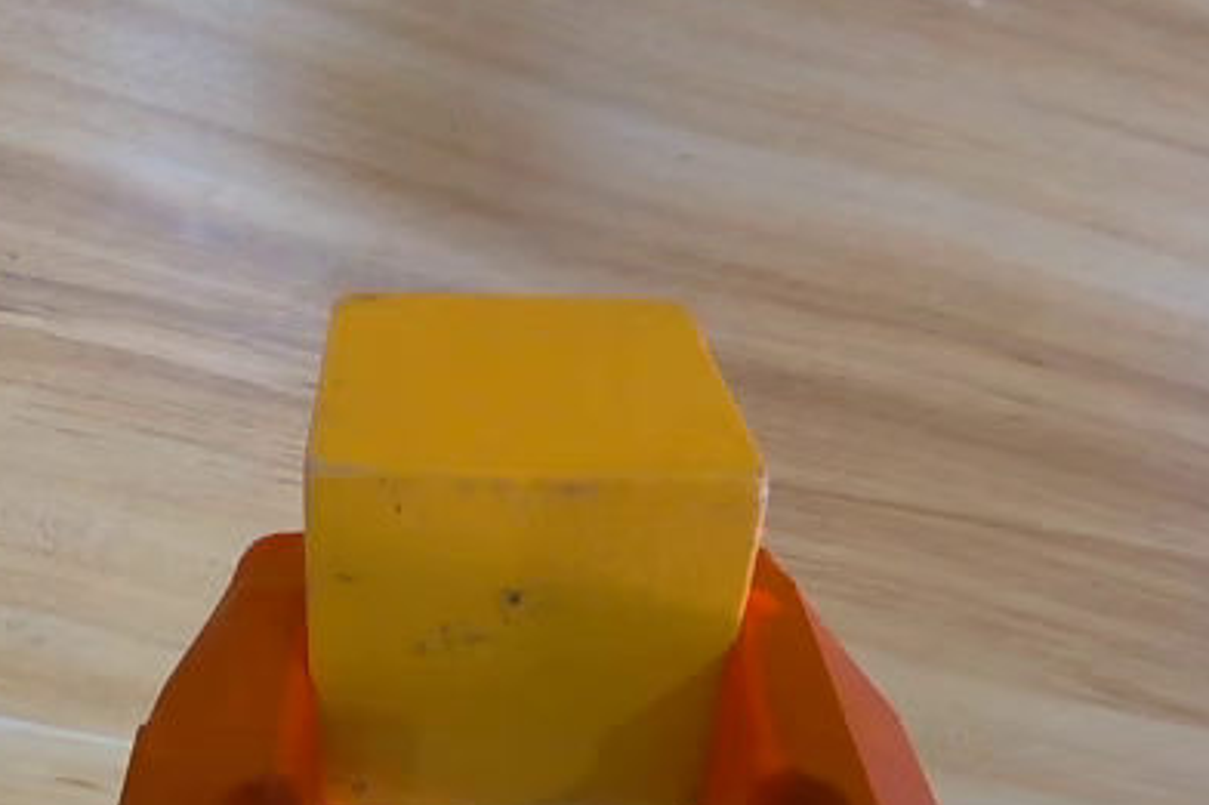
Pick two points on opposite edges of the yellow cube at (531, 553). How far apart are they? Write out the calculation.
Physical span ≈ 4.1 cm
Edge pixels: (309, 553), (754, 553)
Apparent span = 754 - 309 = 445 px
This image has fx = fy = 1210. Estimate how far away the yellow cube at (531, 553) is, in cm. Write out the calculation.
Distance = focal length × physical span / apparent span = 1210 × 4.1 / 445 = 11.1 cm
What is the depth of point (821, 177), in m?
0.219
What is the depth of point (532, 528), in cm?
10.9
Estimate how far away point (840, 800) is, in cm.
9.9
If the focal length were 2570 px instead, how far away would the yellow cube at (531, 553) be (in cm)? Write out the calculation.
Distance = focal length × physical span / apparent span = 2570 × 4.1 / 445 = 23.7 cm
